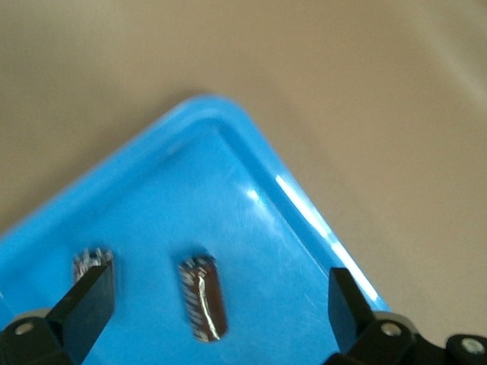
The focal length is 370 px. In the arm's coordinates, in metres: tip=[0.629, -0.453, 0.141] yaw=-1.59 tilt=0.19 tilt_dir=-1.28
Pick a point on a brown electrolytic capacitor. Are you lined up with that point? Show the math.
Brown electrolytic capacitor: pixel (203, 295)
Going straight down, the gripper lands at: (200, 219)
Gap right in the picture ≈ 0.000 m
Gap up in the picture ≈ -0.057 m
Picture right, in the arm's axes = (cos(yaw), sin(yaw)) = (cos(-1.59), sin(-1.59)) = (-0.019, -1.000)
Picture up, in the arm's axes = (-sin(yaw), cos(yaw)) = (1.000, -0.019)
Move = gap right × picture right + gap up × picture up = 0.000 × (-0.019, -1.000) + (-0.057) × (1.000, -0.019) = (-0.057, 0.001) m
Target = tip + move = (0.629, -0.453) + (-0.057, 0.001) = (0.572, -0.452) m
Distance to move = √((-0.057)² + 0.001²) = 0.057 m
Lined up (within 0.02 m)? 0.057 ≥ 0.02, so no
